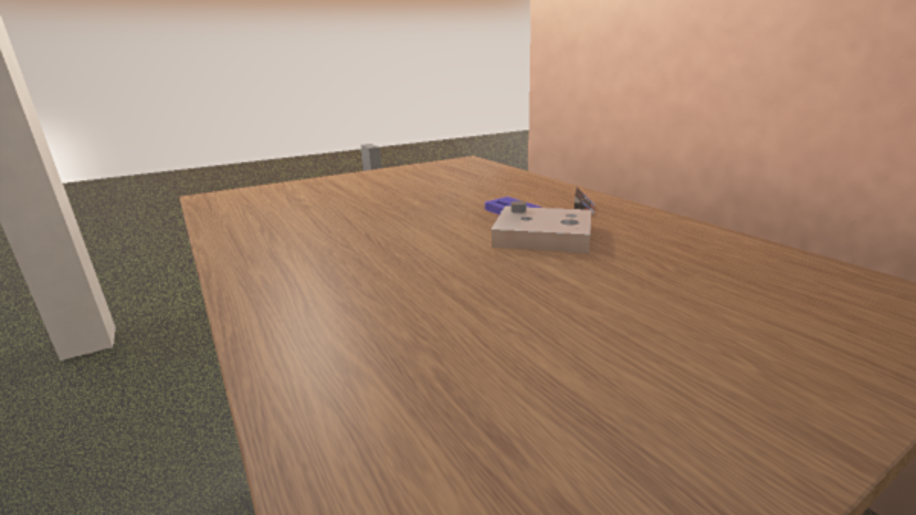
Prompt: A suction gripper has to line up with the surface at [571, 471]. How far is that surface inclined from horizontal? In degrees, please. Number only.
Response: 0

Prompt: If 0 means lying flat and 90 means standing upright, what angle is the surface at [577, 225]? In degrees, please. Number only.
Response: 4

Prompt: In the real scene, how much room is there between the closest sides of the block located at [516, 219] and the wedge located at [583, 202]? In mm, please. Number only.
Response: 77

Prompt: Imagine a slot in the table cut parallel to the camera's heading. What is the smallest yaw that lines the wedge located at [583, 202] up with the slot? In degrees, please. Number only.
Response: 17

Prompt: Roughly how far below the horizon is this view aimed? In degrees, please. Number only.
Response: 22

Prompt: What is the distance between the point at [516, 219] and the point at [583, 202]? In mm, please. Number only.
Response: 208

